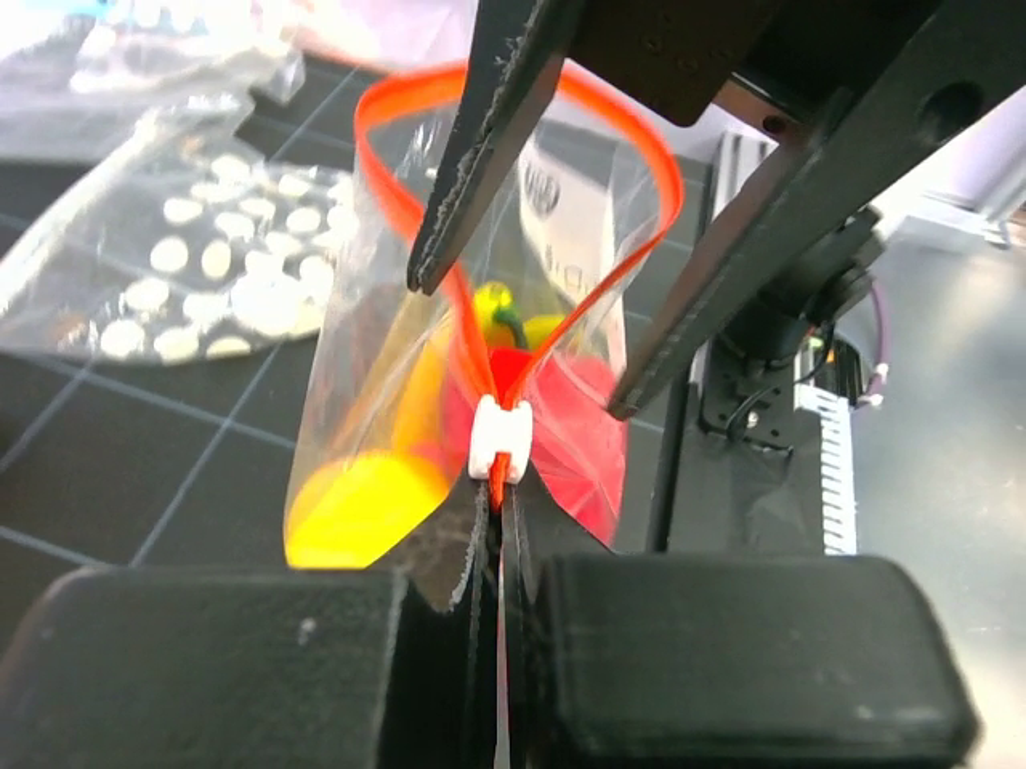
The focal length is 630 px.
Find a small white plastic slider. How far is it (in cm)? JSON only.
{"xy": [500, 431], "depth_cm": 12.1}
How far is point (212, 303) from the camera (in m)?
0.46
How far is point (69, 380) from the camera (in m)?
0.42
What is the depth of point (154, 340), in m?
0.44
